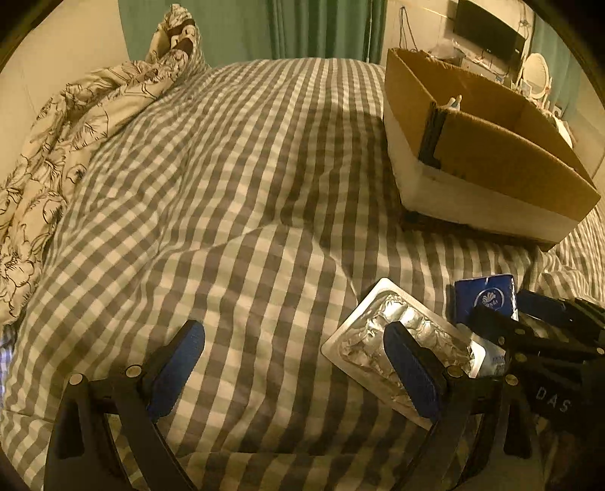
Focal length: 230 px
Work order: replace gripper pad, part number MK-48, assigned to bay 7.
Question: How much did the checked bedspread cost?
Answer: The photo can't show what the bedspread cost.

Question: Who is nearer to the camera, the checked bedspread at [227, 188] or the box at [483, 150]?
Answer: That would be the box.

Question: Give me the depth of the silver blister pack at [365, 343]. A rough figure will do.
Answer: 119 millimetres.

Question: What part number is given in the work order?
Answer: MK-48

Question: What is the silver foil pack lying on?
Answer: It is lying on the checked bedspread.

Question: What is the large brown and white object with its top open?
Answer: It is a cardboard box.

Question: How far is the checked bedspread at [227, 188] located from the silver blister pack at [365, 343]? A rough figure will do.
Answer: They're about 156 millimetres apart.

